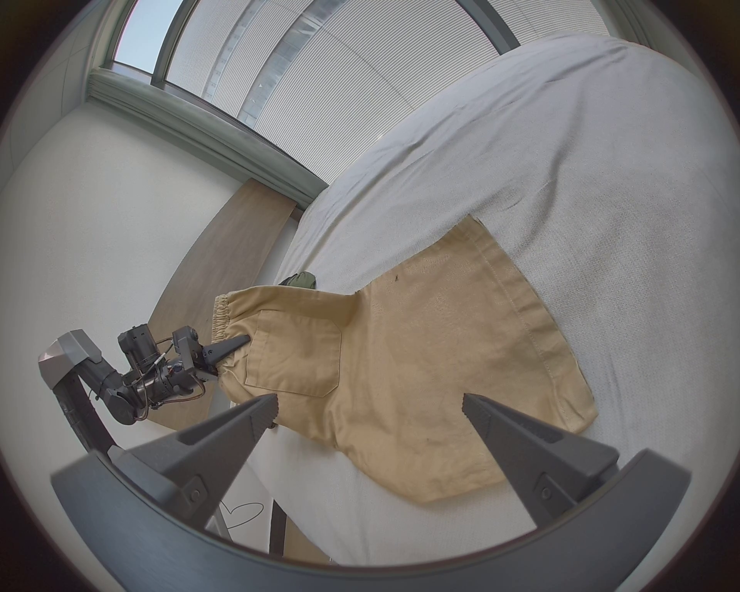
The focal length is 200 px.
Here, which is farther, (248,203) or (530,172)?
(248,203)

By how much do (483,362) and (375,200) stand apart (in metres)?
0.456

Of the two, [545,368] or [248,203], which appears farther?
[248,203]

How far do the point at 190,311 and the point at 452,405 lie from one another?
1.073 m

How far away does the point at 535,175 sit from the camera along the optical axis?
0.178m

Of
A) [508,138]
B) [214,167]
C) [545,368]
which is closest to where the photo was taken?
[545,368]

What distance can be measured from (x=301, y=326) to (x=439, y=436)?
9.55 inches

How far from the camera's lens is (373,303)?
30.3 centimetres

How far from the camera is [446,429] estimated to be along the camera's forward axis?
155 mm

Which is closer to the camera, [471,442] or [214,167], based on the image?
[471,442]

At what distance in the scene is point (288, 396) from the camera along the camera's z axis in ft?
0.810

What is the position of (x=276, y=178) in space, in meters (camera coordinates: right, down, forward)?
(-0.620, -0.784, 1.148)

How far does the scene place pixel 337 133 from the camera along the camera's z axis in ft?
3.246

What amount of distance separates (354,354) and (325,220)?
0.646m

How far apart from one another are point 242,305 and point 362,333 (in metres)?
0.194

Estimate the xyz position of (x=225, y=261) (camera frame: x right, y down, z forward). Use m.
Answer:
(-0.765, -0.186, 0.919)

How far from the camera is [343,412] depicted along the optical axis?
0.248 meters

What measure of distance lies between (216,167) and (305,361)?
159.6 cm

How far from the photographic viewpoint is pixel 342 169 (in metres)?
1.194

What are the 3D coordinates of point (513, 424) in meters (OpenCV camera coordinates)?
(0.051, 0.046, 0.054)

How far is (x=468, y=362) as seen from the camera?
172 millimetres

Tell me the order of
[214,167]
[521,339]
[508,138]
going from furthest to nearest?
[214,167] > [508,138] > [521,339]

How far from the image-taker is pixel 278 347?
27.7cm
